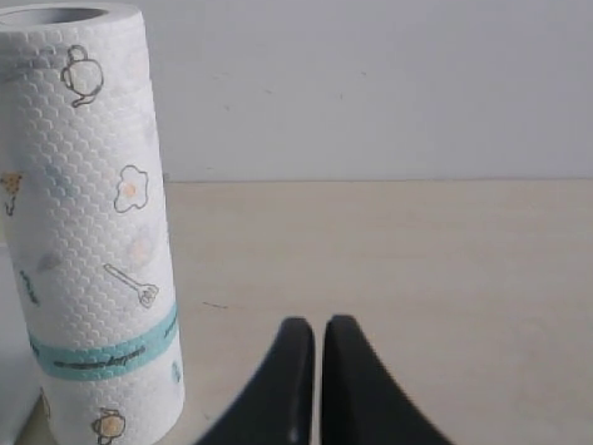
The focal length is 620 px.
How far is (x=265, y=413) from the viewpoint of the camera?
8.3cm

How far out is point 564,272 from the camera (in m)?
0.527

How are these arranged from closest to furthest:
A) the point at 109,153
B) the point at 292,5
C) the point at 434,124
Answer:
the point at 109,153 < the point at 292,5 < the point at 434,124

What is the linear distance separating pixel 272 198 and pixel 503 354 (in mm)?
324

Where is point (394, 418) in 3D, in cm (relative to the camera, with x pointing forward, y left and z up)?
(8.2, -1.3, -2.6)

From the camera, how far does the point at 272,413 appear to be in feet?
0.273

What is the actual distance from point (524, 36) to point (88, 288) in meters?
0.499

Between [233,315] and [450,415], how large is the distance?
7.35 inches

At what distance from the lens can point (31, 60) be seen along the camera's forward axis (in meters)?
0.271

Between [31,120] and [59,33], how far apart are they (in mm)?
42

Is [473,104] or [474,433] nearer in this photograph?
[474,433]

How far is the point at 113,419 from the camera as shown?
367 mm

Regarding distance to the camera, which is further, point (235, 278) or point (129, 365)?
point (235, 278)

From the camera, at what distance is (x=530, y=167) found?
2.257 feet

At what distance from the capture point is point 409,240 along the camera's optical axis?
0.590 meters

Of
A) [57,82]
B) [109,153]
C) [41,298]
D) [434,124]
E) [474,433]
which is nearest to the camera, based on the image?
[57,82]

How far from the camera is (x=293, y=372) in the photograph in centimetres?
9.4

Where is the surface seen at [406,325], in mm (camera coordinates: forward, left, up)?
(474, -85, -79)

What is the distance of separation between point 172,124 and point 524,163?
1.307 ft

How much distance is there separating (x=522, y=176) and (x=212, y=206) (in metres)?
0.351

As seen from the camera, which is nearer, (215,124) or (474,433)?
(474,433)

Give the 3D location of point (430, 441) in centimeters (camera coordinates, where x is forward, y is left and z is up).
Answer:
(7.7, -1.6, -2.7)

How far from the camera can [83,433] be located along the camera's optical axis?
0.370m
